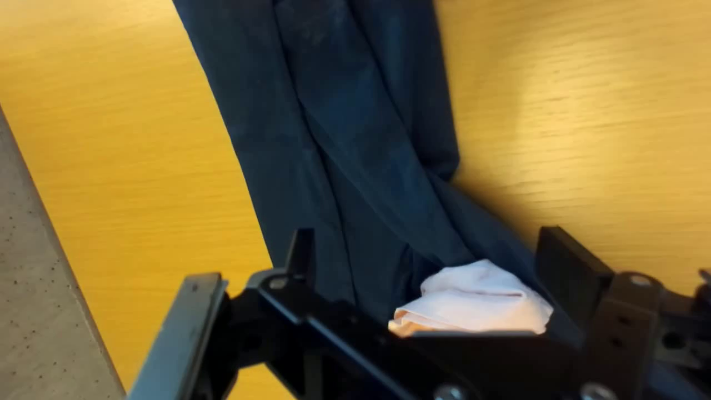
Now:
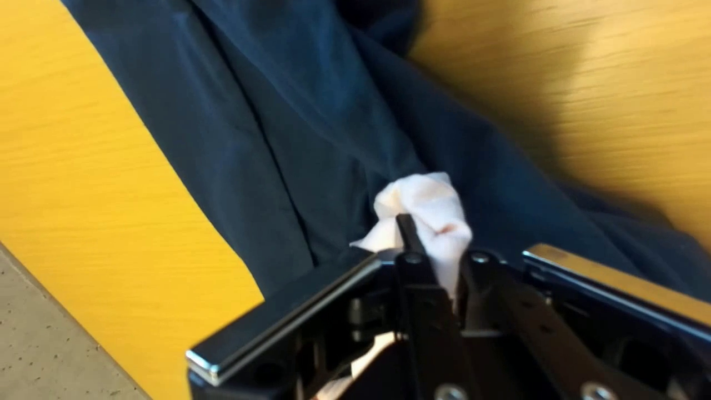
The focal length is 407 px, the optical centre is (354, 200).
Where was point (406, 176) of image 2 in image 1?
[446, 264]
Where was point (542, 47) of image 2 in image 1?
[532, 192]
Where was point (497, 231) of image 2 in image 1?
hidden
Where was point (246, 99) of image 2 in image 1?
[336, 204]
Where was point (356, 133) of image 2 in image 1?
[414, 233]
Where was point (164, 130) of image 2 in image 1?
[270, 219]
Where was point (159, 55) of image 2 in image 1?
[284, 171]
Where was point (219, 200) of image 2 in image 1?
hidden
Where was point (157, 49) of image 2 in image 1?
[283, 167]
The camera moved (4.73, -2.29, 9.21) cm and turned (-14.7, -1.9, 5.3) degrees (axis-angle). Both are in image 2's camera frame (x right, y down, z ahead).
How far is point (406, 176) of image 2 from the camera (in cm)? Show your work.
In image 1: (446, 264)
Lens distortion: small
Without the rotation = (446, 264) rotated by (14.7, 1.9, -5.3) degrees = (461, 150)
Disparity in x = 461 - 406 = 55 px
Pixels from centre = 461 - 354 = 107 px
Depth = (focal length * move right - pixels from centre * move ahead) / disparity = (407 * 4.73 - 107 * 9.21) / 55 = (1925.11 - 985.47) / 55 = 939.64 / 55 = 17.1 cm
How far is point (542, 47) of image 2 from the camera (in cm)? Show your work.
In image 1: (532, 192)
Lens distortion: small
Without the rotation = (532, 192) rotated by (14.7, 1.9, -5.3) degrees = (550, 65)
Disparity in y = 65 - 47 = 18 px
Pixels from centre = 65 - 200 = -135 px
Depth = (focal length * move down - pixels from centre * move ahead) / disparity = (407 * (-2.29) - (-135) * 9.21) / 18 = (-932.03 - (-1243.35)) / 18 = 311.32 / 18 = 17.3 cm
